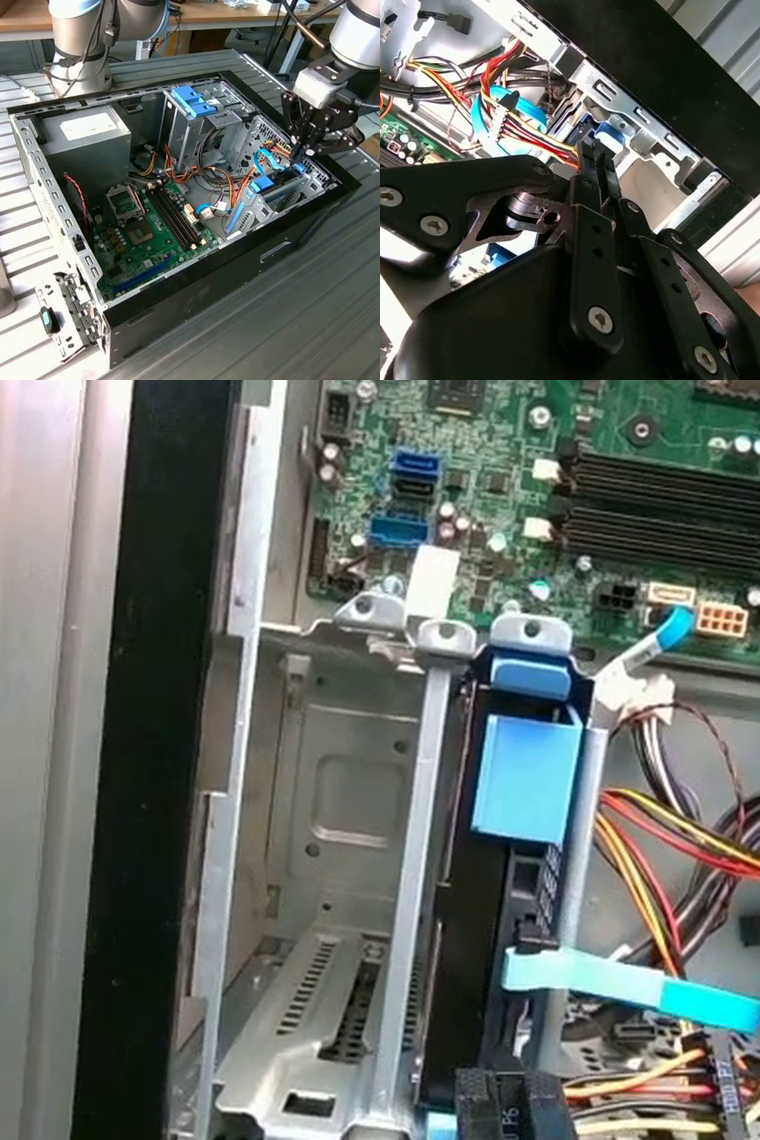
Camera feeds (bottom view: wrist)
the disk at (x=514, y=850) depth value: 176 mm
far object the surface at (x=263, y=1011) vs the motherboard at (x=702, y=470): The motherboard at (x=702, y=470)
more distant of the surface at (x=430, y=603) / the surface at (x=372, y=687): The surface at (x=372, y=687)
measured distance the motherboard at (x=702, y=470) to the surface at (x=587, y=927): 187 mm
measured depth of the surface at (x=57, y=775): 347 mm
